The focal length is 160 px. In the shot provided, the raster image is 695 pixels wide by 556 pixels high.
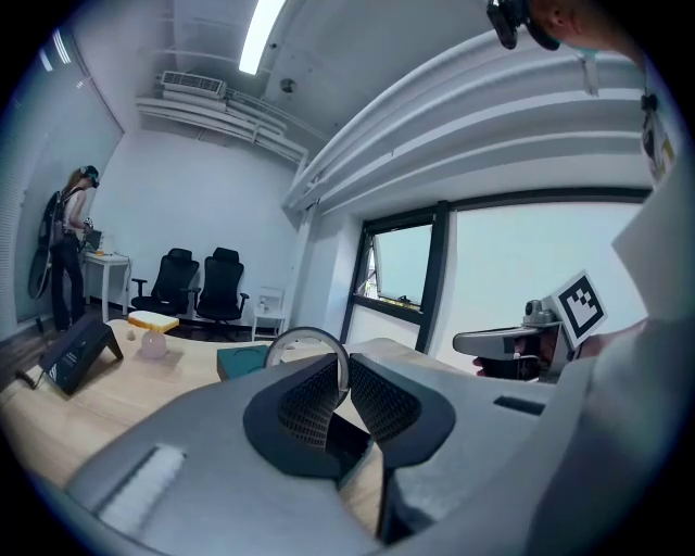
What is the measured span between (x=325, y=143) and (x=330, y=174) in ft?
4.60

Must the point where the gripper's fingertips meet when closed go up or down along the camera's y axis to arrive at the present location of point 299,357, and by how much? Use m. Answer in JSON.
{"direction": "down", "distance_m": 0.261}

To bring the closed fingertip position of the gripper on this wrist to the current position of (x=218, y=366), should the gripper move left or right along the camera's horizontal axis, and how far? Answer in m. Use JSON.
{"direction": "left", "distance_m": 0.346}

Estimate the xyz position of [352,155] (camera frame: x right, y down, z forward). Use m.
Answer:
(0.042, -0.965, 1.150)

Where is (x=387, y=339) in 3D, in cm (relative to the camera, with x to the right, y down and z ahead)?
(26.0, 41.7, 100.8)

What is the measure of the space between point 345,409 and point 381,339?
0.70m

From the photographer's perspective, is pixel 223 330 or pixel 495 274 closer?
pixel 495 274

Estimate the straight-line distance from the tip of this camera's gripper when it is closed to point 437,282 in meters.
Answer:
1.16

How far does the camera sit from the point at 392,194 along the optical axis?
1231mm

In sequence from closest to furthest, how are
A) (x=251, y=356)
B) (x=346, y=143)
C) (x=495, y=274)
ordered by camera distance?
(x=251, y=356) → (x=495, y=274) → (x=346, y=143)

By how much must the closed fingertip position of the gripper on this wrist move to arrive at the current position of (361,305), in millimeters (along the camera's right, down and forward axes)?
(143, 276, 1636)

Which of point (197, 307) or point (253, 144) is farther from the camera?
point (253, 144)

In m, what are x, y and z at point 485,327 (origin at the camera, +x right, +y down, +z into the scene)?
(0.898, 0.338, 0.848)

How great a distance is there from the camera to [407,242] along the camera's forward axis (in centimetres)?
158.0

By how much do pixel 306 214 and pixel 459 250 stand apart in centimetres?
192.2

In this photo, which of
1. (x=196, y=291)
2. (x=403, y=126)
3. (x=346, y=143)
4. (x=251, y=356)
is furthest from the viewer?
(x=196, y=291)

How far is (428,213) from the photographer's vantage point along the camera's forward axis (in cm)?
124.9

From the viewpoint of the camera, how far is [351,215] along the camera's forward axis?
180.7 centimetres

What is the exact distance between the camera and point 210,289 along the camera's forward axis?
1763 mm

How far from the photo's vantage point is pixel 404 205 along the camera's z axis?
136.0 centimetres

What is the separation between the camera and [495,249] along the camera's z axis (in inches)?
34.21

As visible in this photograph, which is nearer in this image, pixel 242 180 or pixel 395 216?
pixel 395 216

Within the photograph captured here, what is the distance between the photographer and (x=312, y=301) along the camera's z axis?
207.1 centimetres

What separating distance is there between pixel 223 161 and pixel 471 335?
121.93 inches

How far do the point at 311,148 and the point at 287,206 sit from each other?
1.05 m

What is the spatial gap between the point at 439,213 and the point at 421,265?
0.51 metres

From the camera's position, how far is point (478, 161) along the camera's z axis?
688 mm
